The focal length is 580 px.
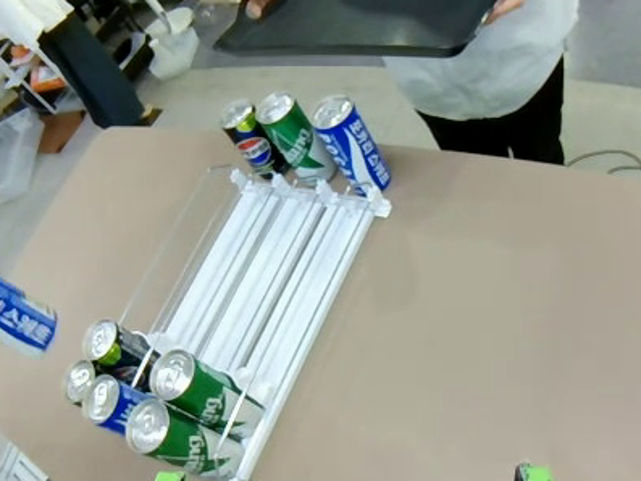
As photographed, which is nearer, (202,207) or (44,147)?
(202,207)

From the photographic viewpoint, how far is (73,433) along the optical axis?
0.743m

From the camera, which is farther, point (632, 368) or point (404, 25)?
point (404, 25)

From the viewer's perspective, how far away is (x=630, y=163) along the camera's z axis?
5.182 ft

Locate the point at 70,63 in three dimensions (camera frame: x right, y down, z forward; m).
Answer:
(-1.095, -0.785, 2.343)

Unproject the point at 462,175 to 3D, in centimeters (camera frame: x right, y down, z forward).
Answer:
(16.8, -8.0, 68.5)

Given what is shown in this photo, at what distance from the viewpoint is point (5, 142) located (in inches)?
120.58

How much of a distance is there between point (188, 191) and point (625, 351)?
2.171 feet

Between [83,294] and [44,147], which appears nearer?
[83,294]

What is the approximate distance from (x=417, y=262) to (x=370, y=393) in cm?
15.6

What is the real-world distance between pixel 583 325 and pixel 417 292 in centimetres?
18.2

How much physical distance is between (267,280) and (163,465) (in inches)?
10.24

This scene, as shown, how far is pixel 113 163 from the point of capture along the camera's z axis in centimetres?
105.5

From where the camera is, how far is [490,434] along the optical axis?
510 mm

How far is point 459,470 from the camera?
1.653 feet

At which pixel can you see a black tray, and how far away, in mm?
(365, 0), 652 mm

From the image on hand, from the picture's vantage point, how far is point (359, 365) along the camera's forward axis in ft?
1.997

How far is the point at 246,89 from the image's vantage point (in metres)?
2.604
